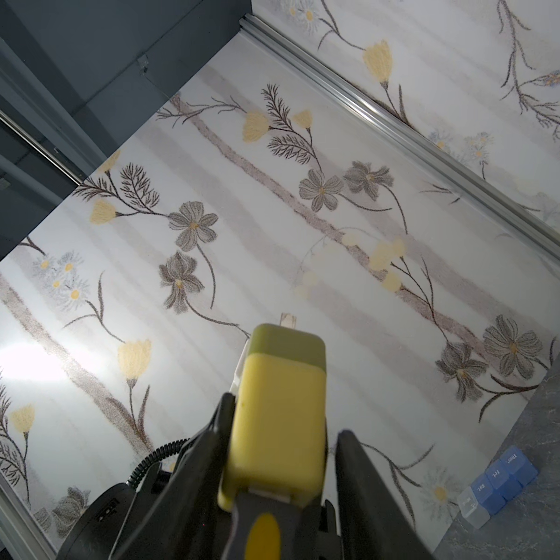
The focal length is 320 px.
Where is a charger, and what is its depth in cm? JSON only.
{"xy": [278, 416], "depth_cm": 8.6}
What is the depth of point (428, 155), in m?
0.685
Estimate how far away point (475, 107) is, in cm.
57.4
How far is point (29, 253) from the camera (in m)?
0.708
